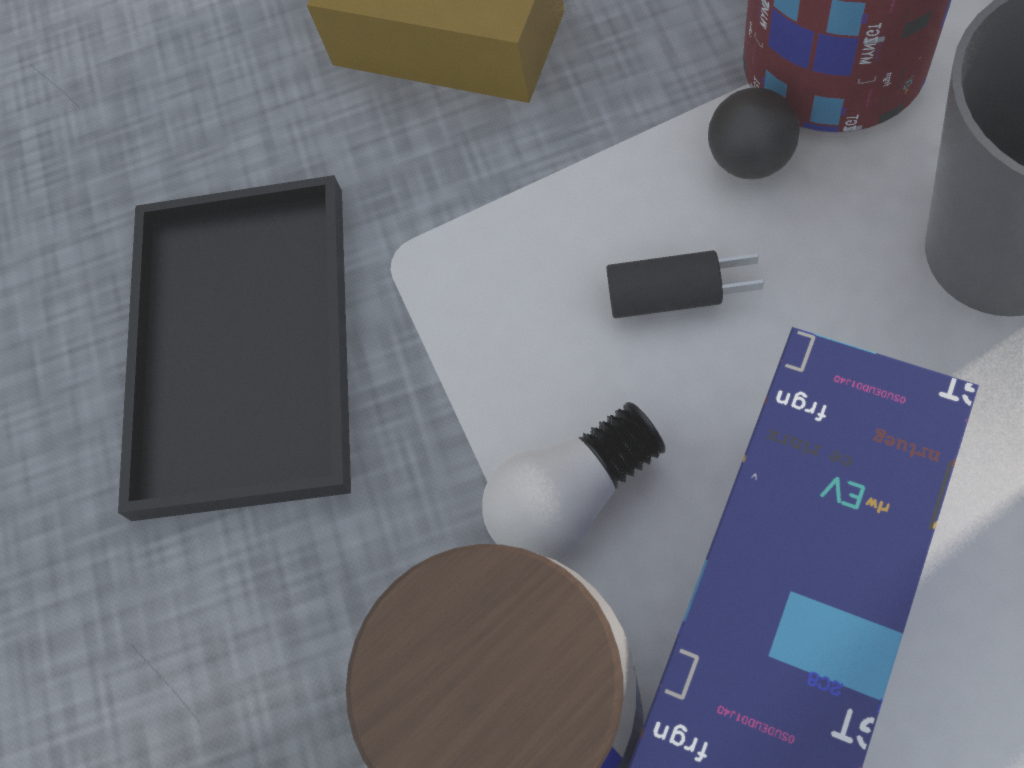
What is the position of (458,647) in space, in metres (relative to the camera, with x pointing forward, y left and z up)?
(0.330, 0.016, -0.078)

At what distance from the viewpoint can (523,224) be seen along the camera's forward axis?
515 mm

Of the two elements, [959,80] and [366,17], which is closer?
[959,80]

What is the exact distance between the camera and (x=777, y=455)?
1.152 feet

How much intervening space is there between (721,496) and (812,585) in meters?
0.12

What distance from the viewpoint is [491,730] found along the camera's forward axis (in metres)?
0.32

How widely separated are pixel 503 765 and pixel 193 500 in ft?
0.69

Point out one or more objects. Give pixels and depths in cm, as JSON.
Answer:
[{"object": "tray", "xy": [236, 352], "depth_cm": 50.5}, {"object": "ball", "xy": [753, 133], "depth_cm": 47.5}]

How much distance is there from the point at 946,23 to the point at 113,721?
19.11 inches

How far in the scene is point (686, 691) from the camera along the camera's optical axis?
12.87 inches

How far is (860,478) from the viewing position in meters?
0.34

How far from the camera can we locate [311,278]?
51.5cm

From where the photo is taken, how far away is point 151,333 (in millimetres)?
515

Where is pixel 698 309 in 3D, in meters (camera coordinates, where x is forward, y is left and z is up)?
(0.486, -0.082, 0.033)

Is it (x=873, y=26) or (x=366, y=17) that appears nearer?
(x=873, y=26)

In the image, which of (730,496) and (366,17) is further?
(366,17)

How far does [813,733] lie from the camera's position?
12.51 inches

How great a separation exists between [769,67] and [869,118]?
5.1cm
